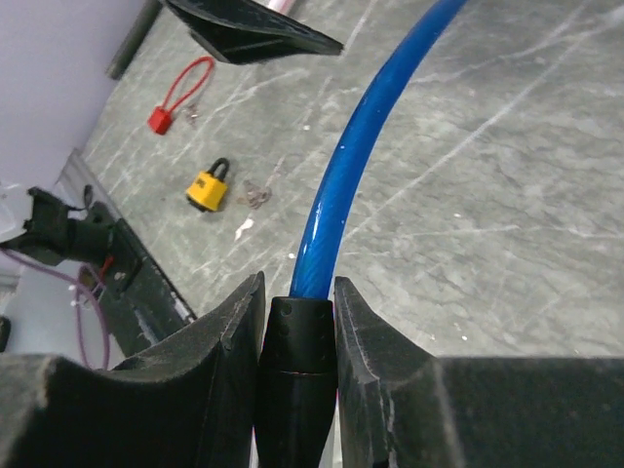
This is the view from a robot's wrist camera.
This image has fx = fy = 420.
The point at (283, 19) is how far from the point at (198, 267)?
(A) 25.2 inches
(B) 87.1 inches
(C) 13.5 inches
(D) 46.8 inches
(C) 13.5 inches
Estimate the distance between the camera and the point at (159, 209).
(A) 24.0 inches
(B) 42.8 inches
(A) 24.0 inches
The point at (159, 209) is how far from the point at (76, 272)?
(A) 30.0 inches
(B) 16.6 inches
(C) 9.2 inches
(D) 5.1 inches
(C) 9.2 inches
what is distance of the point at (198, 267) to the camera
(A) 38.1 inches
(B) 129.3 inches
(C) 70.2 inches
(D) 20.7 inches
(D) 20.7 inches
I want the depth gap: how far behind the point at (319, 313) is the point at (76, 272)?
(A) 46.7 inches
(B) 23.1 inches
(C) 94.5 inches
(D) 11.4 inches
(B) 23.1 inches
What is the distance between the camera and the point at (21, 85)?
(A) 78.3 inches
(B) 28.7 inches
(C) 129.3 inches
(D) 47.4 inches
(B) 28.7 inches
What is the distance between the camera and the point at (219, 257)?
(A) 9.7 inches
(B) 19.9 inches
(B) 19.9 inches
